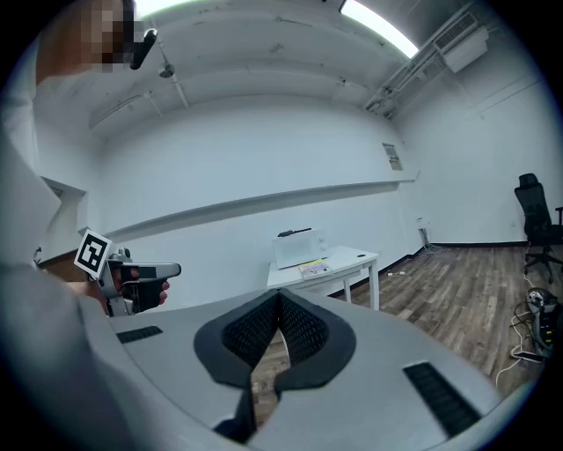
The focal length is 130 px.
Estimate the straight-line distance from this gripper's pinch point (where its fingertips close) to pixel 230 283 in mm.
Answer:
1542

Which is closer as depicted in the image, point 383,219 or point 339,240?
point 339,240

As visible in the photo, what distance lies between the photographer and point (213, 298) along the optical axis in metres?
1.342

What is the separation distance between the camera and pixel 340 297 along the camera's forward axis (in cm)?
157.7

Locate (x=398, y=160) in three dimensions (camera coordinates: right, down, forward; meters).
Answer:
(2.215, -1.191, 1.896)

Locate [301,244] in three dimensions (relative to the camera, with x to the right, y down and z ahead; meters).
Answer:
(0.158, 0.167, 1.060)

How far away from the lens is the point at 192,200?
4.137 ft

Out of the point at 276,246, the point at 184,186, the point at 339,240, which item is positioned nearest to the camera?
the point at 276,246

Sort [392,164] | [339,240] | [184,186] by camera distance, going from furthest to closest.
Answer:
1. [392,164]
2. [339,240]
3. [184,186]

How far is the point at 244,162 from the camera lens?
4.565 feet

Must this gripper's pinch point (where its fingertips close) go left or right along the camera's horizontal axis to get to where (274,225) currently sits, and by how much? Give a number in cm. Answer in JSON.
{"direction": "left", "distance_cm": 8.2}

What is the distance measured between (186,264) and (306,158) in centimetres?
191.0

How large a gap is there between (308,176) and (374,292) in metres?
1.325

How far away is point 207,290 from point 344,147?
8.472 feet

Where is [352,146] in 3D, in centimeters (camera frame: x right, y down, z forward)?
(104.9, -114.5, 168.5)

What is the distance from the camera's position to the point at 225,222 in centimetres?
144.2

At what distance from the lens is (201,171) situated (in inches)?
51.28

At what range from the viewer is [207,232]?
4.577 ft

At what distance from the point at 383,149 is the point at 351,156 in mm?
871

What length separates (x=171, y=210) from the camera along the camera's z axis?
3.969 ft

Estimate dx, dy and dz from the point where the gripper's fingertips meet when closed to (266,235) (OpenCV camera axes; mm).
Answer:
(-161, 83, 1404)

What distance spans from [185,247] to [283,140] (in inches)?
68.33

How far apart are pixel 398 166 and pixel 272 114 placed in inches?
92.69

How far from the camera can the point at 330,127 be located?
1.647 m

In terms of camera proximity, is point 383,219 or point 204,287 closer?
point 204,287

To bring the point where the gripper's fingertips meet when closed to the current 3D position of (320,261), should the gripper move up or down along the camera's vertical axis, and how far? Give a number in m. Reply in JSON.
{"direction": "down", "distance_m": 0.236}

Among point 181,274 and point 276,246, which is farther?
point 181,274
